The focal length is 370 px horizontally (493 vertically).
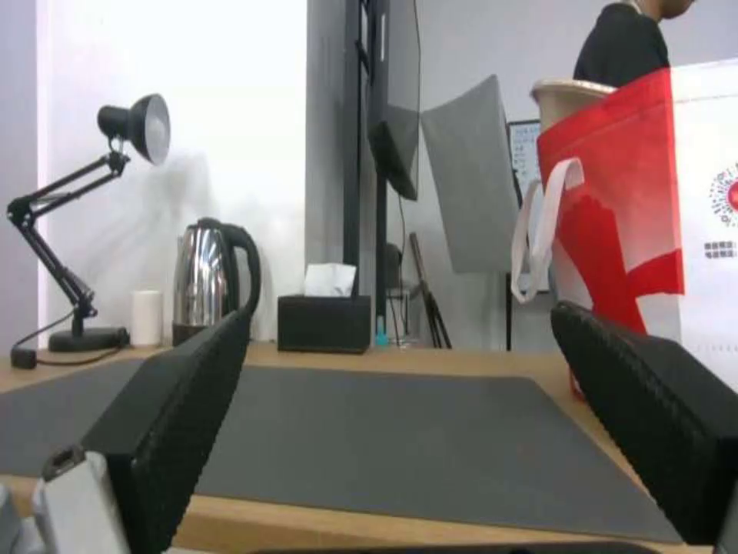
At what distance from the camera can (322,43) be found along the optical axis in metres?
1.055

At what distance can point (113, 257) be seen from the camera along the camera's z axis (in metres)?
1.062

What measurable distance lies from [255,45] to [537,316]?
256.8 cm

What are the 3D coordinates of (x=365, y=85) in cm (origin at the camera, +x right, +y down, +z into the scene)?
(-2.6, -44.9, 114.3)

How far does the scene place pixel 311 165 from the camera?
0.995 metres

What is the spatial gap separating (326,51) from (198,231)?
53.8 centimetres

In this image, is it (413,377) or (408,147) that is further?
(408,147)

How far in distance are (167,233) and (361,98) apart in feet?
2.033

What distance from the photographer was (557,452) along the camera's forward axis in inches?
15.46

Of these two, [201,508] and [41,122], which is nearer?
[201,508]

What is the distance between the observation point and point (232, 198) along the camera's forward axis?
3.256 ft

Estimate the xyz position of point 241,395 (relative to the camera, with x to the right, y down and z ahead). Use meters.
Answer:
(-0.194, 0.126, 0.544)

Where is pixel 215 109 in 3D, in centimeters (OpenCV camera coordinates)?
(-42.5, -34.4, 99.5)

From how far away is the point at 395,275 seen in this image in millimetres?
2235

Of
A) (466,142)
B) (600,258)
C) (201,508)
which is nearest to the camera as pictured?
(201,508)

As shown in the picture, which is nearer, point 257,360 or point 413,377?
point 413,377

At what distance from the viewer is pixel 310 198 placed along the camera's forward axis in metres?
0.990

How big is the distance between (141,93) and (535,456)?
1170 mm

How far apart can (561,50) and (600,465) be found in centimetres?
305.1

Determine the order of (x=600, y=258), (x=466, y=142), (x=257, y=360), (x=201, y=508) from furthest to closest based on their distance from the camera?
(x=466, y=142), (x=257, y=360), (x=600, y=258), (x=201, y=508)

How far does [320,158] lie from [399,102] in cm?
24.9

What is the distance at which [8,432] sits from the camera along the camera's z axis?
1.319 feet

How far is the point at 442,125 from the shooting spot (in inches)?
71.28
